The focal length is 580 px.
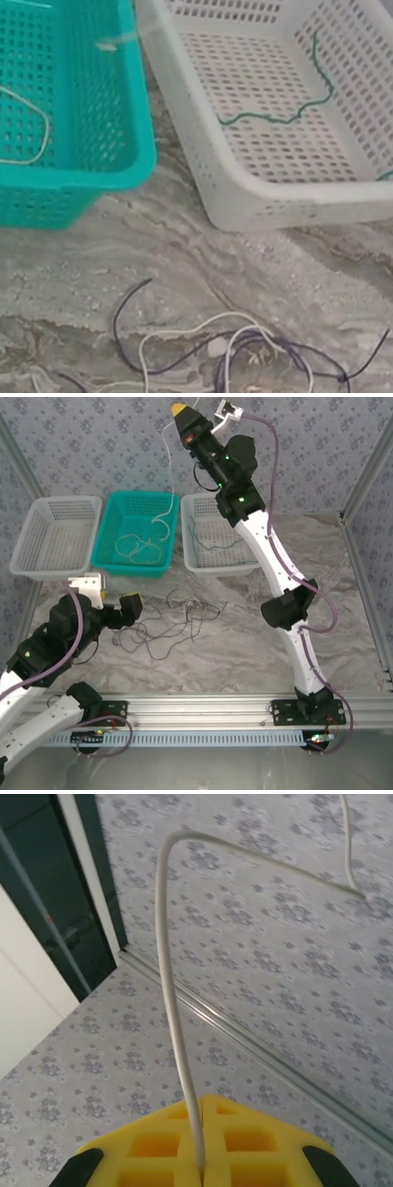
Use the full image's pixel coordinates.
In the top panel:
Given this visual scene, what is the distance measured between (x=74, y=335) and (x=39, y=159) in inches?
6.13

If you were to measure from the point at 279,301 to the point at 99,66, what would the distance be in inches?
9.40

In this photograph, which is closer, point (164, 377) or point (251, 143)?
point (164, 377)

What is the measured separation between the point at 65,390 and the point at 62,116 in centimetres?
24.4

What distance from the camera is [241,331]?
0.440 metres

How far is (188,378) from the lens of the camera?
1.319ft

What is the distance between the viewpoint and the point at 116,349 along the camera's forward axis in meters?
0.396

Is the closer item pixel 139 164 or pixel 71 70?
pixel 139 164

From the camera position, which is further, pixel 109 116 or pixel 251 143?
pixel 251 143

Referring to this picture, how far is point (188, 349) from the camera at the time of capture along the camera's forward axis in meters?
0.416

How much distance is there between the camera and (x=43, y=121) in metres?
0.496

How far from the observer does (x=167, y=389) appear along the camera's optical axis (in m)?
0.392

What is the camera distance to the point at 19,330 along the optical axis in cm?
38.0

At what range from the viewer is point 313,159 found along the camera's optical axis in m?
0.586

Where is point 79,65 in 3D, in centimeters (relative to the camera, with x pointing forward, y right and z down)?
(51.5, -10.6, -11.7)

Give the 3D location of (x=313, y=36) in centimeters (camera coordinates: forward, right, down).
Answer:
(67.5, 13.2, -18.2)

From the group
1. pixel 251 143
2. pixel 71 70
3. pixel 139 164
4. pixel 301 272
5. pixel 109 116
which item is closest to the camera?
pixel 139 164

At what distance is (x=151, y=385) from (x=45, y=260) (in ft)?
0.387

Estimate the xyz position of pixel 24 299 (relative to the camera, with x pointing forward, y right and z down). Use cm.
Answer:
(39.5, -12.0, 7.2)

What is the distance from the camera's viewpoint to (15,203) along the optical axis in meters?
0.376

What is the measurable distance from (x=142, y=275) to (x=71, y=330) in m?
0.073

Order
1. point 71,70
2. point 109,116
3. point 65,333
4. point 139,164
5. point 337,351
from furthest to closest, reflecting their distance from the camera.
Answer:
point 71,70 → point 337,351 → point 109,116 → point 65,333 → point 139,164

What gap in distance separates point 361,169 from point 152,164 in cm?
29.6
